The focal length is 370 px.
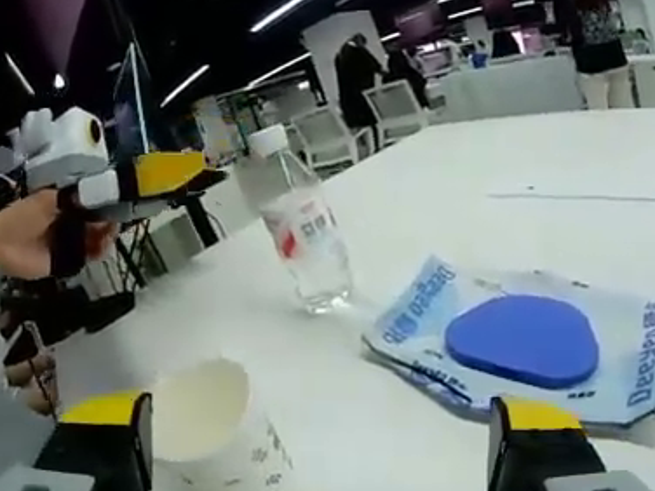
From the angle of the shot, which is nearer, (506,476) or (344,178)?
(506,476)

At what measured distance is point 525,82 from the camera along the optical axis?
0.937 meters

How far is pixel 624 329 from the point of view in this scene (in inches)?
6.76

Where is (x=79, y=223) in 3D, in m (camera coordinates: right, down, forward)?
(-0.207, -0.017, 0.256)

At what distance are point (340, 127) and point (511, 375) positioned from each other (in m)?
3.005

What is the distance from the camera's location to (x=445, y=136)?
92.0cm

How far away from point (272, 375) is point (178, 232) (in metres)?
2.008

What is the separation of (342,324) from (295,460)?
0.463 ft

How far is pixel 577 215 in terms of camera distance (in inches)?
13.38

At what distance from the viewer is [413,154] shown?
84.8 cm

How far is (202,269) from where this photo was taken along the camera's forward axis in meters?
0.586

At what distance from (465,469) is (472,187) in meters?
0.446

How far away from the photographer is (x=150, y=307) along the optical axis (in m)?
0.505

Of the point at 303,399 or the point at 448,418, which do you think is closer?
the point at 448,418

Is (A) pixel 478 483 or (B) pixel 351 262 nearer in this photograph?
(A) pixel 478 483

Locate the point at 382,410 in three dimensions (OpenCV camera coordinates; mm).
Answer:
(36, 106, 217)

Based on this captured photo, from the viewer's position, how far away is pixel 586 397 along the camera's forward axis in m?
0.152

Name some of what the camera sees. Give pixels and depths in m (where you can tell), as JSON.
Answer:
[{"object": "water bottle", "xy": [300, 230]}, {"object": "paper cup", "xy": [216, 437]}, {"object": "wipe pack", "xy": [526, 338], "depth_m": 0.210}]
